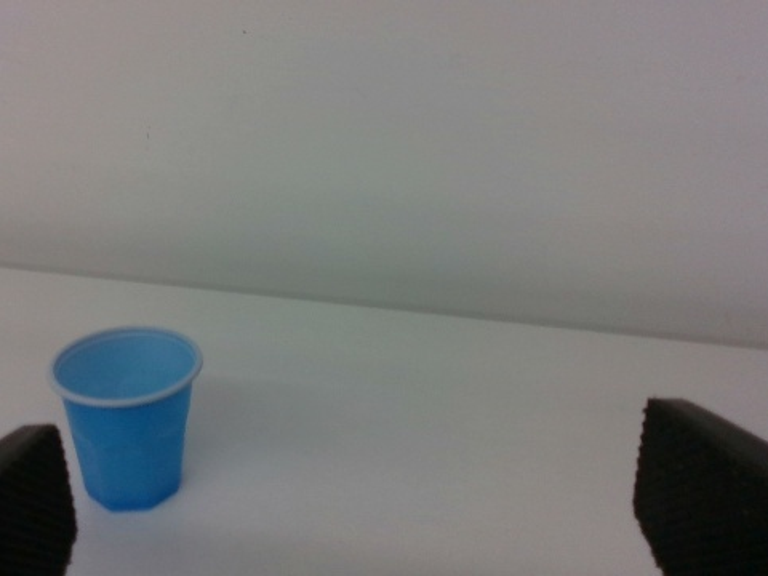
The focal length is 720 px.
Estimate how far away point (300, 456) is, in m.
0.413
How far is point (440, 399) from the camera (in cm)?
47.8
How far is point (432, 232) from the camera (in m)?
0.619
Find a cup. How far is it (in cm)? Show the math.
Location: (127, 368)
Endpoints: (126, 328), (126, 509)
Apparent size = 509 - 328 = 181 px
Real size ≈ 9.2 cm
Distance = focal length * real size / apparent size = 720 * 9.2 / 181 = 36.6 cm
